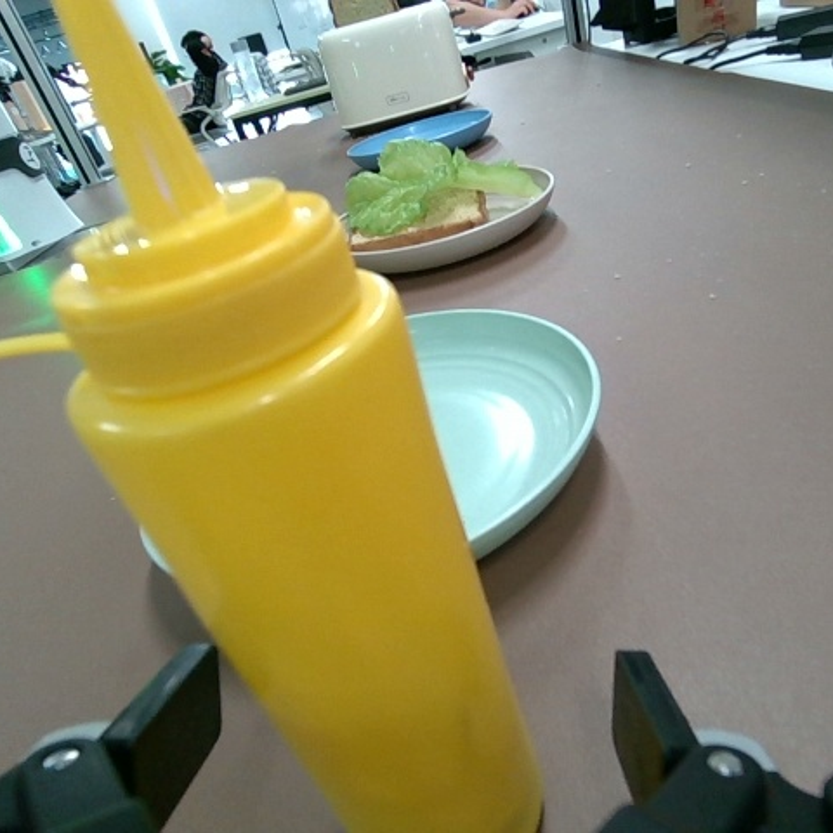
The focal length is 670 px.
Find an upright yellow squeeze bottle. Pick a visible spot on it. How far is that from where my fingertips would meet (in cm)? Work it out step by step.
Where the fingertips would meet: at (423, 664), depth ≈ 16.4 cm
Upright yellow squeeze bottle: at (290, 502), depth ≈ 8.3 cm
Forward = object depth - fingertip depth = 8.3 - 16.4 = -8.1 cm
Right of the fingertips ≈ -1.1 cm
Down from the fingertips ≈ -5.0 cm
Distance = √(forward² + right² + down²) = √((-8.1)² + (-1.1)² + (-5.0)²) = 9.6 cm
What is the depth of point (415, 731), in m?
0.113
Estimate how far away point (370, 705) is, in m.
0.106
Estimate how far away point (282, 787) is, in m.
0.184
